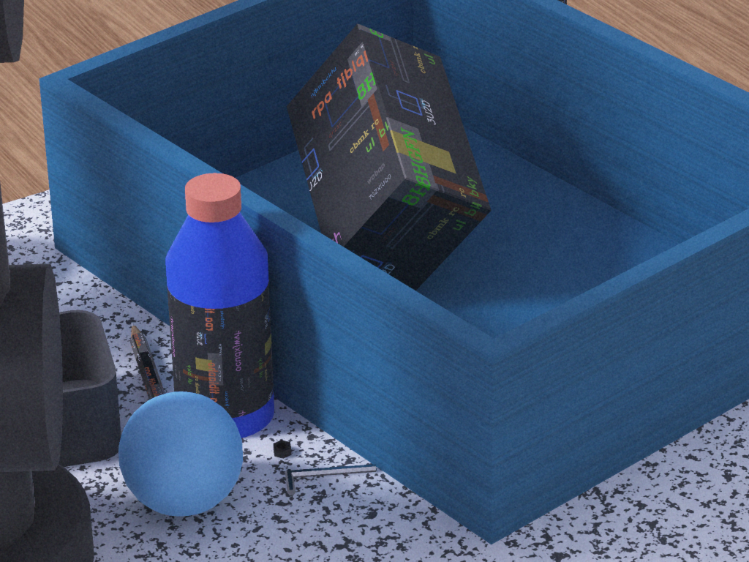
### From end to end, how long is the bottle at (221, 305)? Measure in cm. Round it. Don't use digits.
Thirteen centimetres.

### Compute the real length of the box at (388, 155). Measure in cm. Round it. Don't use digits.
Sixteen centimetres.

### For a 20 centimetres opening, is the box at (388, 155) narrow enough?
Yes.

